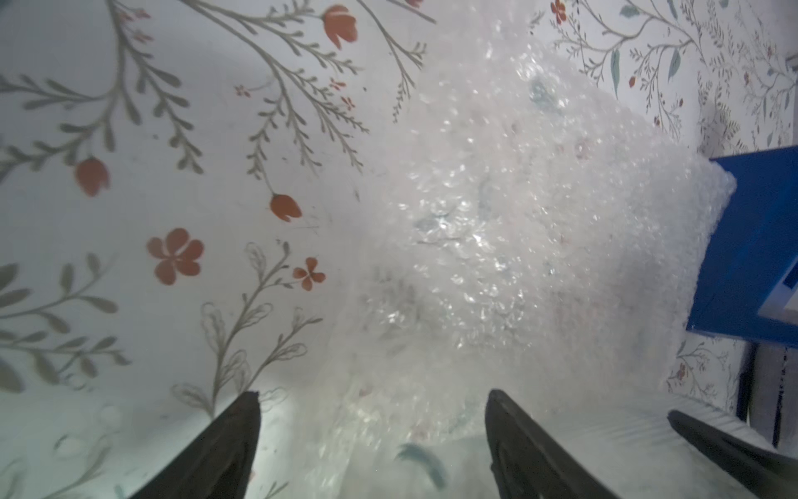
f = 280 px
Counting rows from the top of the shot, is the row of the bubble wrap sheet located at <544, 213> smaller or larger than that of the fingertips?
Smaller.
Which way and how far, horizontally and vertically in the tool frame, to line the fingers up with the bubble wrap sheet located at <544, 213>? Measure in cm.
Right: 9.3 cm, up: 3.2 cm.
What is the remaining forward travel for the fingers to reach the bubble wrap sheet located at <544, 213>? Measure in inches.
3.5 in.
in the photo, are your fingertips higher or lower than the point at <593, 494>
Higher.
